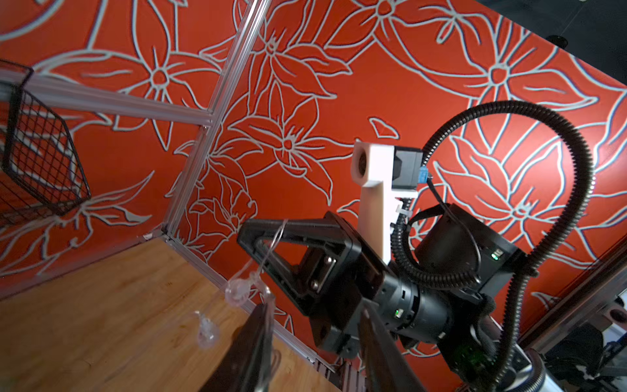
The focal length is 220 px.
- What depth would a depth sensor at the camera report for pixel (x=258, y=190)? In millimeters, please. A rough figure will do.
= 681
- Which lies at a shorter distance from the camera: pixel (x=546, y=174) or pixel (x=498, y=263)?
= pixel (x=498, y=263)
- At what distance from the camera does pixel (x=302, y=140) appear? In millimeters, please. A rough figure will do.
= 618
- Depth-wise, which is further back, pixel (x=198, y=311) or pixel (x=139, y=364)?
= pixel (x=198, y=311)
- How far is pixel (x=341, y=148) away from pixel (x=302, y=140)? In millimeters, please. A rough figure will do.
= 112
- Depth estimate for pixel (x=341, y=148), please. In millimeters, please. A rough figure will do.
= 596
